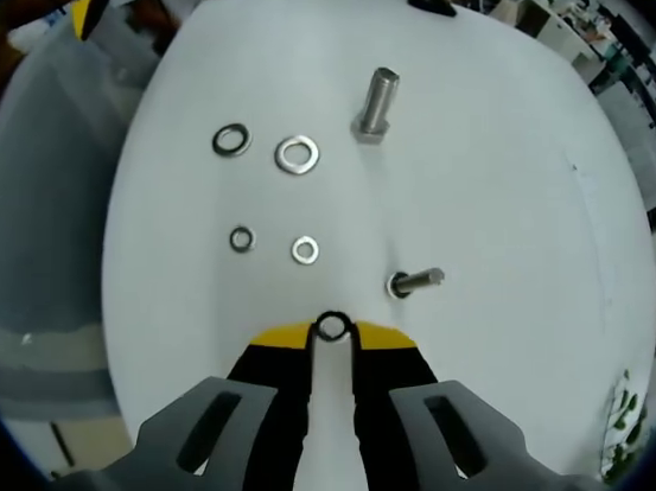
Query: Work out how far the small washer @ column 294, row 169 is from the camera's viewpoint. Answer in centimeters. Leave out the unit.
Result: 19.4
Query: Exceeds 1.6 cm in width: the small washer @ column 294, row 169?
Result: Yep
